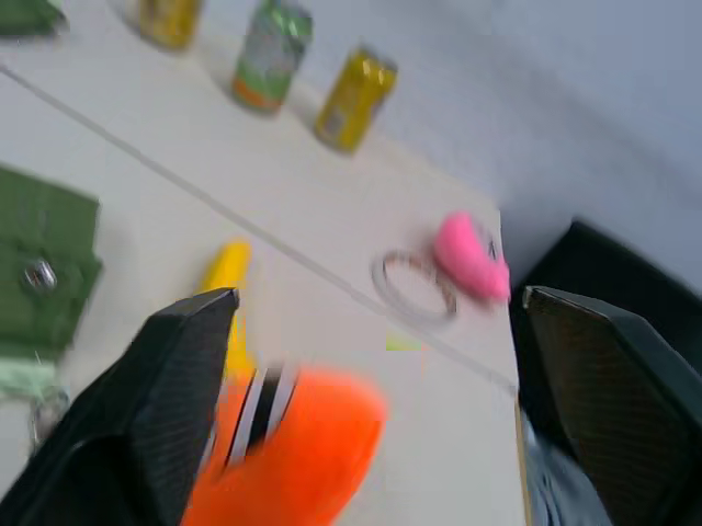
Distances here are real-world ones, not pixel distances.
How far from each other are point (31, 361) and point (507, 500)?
28.1cm

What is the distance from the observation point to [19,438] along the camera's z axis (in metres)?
0.171

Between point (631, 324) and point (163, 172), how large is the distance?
34.6cm

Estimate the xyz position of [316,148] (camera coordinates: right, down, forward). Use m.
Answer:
(-0.035, -0.138, 0.523)

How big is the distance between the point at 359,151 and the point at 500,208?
301 millimetres

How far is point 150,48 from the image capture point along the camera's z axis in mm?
488

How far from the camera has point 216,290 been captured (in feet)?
0.327

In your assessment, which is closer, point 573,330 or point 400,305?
point 573,330

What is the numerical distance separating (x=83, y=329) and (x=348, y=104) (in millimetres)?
363

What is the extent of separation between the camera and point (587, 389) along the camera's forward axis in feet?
0.257

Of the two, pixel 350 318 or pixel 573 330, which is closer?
pixel 573 330

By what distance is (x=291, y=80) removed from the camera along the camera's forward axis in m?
0.467

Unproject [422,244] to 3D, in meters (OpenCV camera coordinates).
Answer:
(0.086, -0.019, 0.479)

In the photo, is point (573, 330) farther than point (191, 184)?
No

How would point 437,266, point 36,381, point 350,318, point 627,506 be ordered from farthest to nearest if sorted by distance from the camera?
point 437,266
point 350,318
point 36,381
point 627,506

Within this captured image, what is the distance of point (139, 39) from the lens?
0.489 metres

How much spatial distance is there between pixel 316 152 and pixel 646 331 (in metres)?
0.475

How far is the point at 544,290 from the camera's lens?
0.318 feet

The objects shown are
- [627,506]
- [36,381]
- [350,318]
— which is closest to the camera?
[627,506]

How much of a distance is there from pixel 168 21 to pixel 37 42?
126mm

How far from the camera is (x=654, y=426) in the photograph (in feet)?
0.204

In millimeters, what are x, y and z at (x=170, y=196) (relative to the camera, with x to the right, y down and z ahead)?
(-133, -50, 329)

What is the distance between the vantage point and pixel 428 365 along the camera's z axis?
1.099 ft
